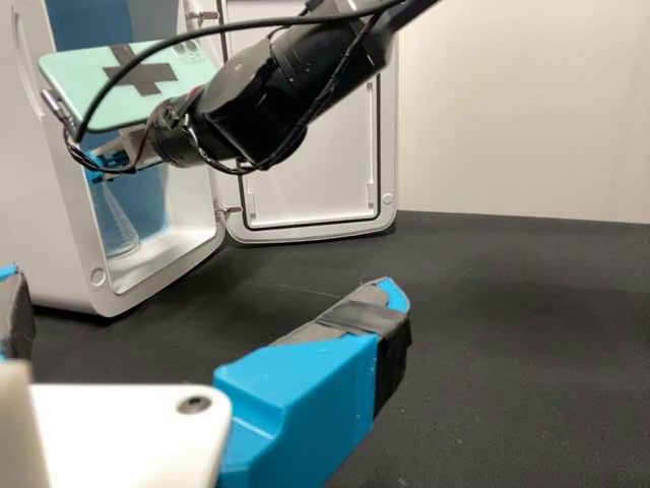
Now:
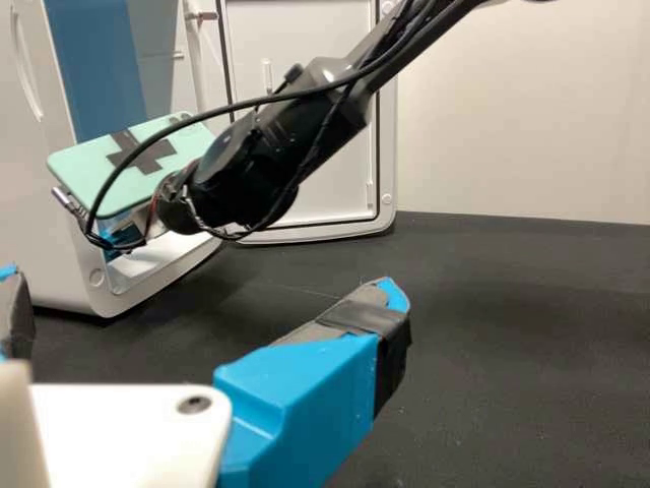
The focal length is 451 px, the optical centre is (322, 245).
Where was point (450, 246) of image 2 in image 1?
[451, 245]
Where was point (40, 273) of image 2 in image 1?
[40, 273]
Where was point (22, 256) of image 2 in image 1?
[22, 258]
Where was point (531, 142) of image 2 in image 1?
[532, 142]
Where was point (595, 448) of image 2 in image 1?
[598, 447]
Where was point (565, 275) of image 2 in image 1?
[566, 274]
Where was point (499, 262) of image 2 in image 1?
[500, 262]
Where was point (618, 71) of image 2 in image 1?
[618, 70]
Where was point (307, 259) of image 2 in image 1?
[307, 259]
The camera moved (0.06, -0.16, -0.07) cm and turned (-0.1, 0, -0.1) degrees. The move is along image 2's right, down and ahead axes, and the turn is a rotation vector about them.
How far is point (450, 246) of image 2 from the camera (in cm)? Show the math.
In image 1: (451, 245)
Lens distortion: small
With the camera's turn undone = (451, 245) rotated by (0.1, 0, 0.1) degrees = (451, 244)
Shift in y = 244 - 246 = -2 px, too small to triangulate
Depth: about 59.3 cm
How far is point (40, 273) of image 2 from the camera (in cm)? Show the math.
In image 1: (40, 273)
Lens distortion: small
With the camera's turn undone = (40, 273) rotated by (0.1, 0, 0.1) degrees = (40, 272)
Shift in y = 272 - 273 = -1 px, too small to triangulate
Depth: about 40.6 cm
